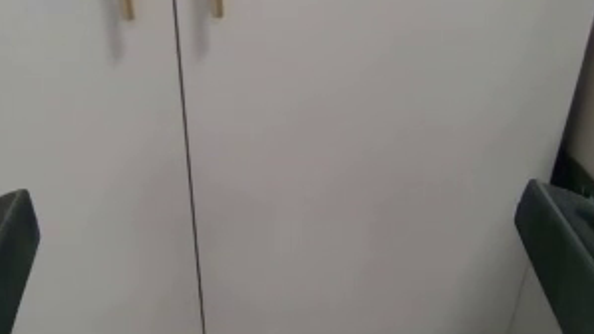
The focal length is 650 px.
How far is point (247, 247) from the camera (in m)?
0.773
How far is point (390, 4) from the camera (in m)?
0.607
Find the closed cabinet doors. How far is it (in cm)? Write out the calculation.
Pixel: (193, 108)
Edges: (185, 111), (565, 111)
Span in the image = 565 - 185 = 380 px
Physical span: about 40.0 cm
Distance from the camera = focal length * physical span / span in the image = 650 * 40.0 / 380 = 68.4 cm
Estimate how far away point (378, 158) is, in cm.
70.4
